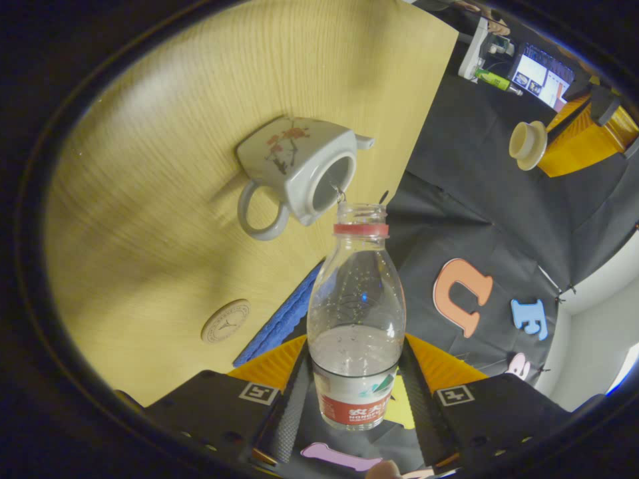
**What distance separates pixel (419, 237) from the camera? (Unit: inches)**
29.2

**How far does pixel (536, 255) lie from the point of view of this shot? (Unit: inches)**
22.2

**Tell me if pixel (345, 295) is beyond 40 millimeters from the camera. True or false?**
true

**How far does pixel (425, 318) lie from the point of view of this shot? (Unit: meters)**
0.638

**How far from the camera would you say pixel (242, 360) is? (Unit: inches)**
13.8

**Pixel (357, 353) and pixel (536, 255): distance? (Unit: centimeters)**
97.7

